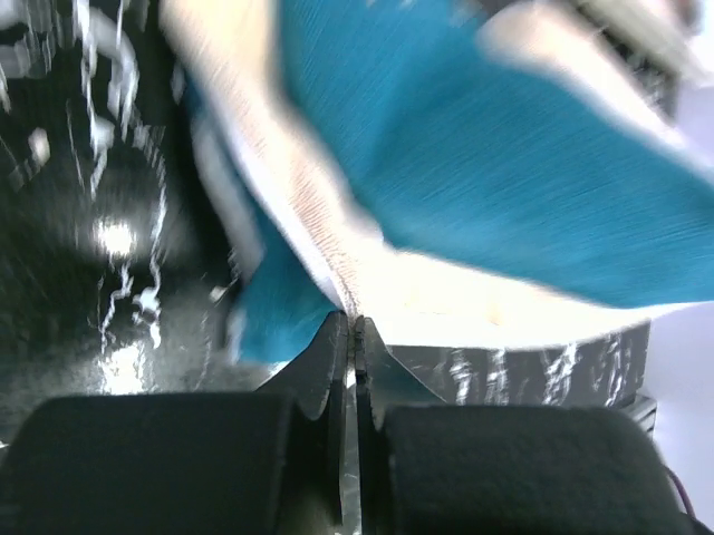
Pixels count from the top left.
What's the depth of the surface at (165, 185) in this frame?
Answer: Approximately 18.7cm
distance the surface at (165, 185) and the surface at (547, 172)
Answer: Approximately 17.5cm
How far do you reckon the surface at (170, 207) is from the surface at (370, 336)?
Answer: Approximately 12.1cm
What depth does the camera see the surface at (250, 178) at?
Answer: Approximately 18.2cm
